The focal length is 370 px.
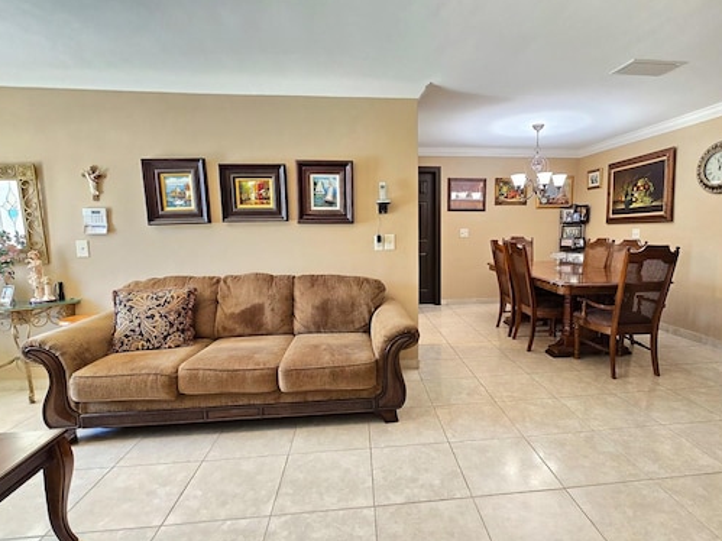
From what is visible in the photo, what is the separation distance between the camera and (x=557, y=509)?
1524 millimetres

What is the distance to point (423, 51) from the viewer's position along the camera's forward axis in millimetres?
2347

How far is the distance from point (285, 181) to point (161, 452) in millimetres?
1994

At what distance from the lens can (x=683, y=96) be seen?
301cm

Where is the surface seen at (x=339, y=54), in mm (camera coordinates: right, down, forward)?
(-126, -1417, 2421)

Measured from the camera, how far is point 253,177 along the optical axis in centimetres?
302

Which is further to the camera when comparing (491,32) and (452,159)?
(452,159)

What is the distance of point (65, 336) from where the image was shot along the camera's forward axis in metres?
2.33

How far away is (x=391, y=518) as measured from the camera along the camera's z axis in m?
1.56

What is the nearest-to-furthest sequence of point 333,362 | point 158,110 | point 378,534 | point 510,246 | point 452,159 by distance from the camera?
point 378,534
point 333,362
point 158,110
point 510,246
point 452,159

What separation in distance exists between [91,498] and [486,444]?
1967 millimetres

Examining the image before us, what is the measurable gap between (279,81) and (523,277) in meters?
2.79

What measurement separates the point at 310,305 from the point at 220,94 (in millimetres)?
1780

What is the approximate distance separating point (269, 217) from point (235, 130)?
720 millimetres

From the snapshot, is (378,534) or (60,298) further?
(60,298)

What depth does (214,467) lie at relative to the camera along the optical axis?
201 centimetres

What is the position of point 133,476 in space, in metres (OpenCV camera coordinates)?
(-1.13, 1.04, 1.99)

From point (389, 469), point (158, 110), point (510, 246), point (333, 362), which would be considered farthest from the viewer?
point (510, 246)

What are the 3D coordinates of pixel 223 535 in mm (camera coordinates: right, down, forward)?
(-544, 1076, 1554)

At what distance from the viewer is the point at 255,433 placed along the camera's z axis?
2320 mm

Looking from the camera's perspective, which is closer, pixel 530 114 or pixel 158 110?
pixel 158 110

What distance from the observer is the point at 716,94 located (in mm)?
2954

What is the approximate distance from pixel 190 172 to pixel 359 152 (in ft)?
4.38
